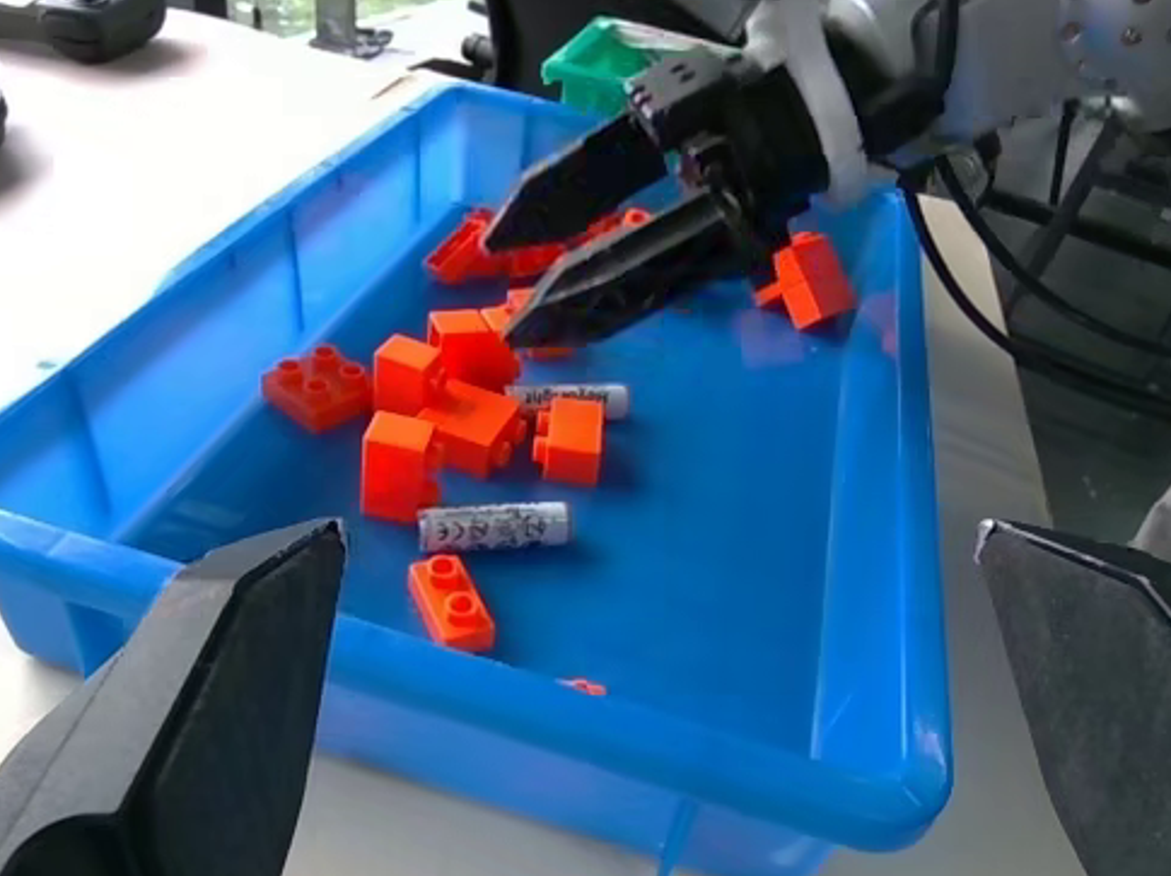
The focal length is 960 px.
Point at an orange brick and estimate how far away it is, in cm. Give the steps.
Position in the image: (455, 616)
Endpoints: (424, 619), (476, 593)
Span in the image = sqrt((476 - 424)**2 + (619 - 593)**2) = 58 px
True span ~ 1.5 cm
Depth = focal length * true span / span in the image = 960 * 1.5 / 58 = 24.8 cm
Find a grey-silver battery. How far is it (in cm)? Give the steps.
Position in the image: (525, 524)
Endpoints: (418, 531), (567, 523)
Span in the image = sqrt((567 - 418)**2 + (531 - 523)**2) = 149 px
True span ~ 4.4 cm
Depth = focal length * true span / span in the image = 960 * 4.4 / 149 = 28.3 cm
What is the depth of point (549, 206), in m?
0.362
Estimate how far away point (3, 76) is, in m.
0.551
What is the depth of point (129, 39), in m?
0.601
